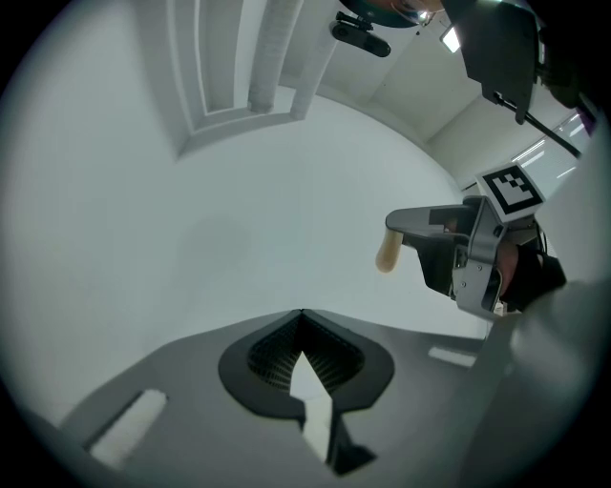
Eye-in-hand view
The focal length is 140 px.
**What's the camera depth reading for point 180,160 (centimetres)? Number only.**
39.9

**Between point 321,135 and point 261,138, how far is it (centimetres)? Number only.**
33.1

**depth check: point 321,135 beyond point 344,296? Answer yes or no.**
yes

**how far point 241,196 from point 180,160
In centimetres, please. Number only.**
31.1

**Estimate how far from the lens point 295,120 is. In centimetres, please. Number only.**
65.4

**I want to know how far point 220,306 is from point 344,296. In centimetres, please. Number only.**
37.2

